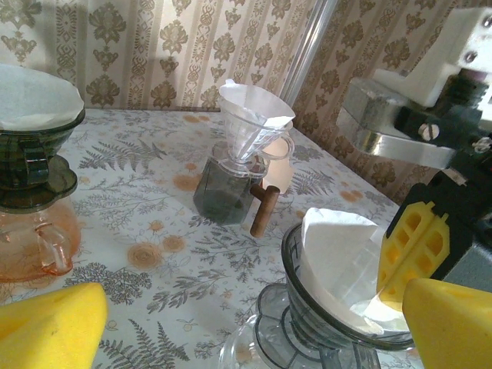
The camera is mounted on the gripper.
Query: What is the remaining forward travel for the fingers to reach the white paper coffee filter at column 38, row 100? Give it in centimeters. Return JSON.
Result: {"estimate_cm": 19.4}
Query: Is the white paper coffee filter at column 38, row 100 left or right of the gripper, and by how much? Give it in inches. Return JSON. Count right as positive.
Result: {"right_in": -7.3}
